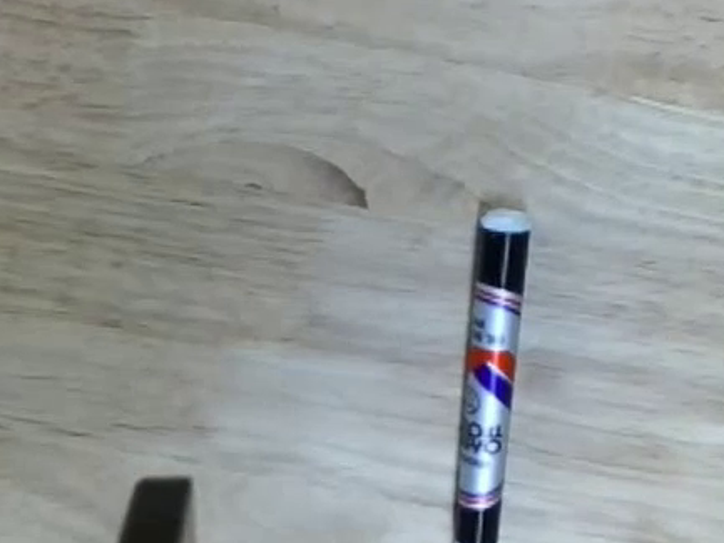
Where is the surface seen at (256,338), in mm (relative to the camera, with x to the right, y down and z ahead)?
(-36, 23, 418)

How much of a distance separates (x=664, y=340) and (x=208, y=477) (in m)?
0.165

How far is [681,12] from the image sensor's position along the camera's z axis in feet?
1.286

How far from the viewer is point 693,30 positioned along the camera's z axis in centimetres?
39.4

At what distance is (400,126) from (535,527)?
151 millimetres

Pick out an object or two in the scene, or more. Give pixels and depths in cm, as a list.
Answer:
- marker [487, 391]: 40.8 cm

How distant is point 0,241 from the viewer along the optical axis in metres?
0.410

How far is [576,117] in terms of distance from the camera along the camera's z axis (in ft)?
1.312

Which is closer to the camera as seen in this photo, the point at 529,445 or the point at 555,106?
the point at 555,106

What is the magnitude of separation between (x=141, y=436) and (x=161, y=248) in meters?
0.069

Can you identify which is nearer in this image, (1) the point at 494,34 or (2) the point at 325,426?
(1) the point at 494,34

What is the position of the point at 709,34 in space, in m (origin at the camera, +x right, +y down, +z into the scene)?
(0.107, -0.073, 0.394)

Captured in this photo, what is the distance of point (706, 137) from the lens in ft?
1.318

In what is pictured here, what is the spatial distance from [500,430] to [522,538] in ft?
0.169

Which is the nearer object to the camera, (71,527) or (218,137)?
(218,137)

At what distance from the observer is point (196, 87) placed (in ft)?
1.302

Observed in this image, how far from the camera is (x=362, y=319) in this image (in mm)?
417

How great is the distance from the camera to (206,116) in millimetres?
399
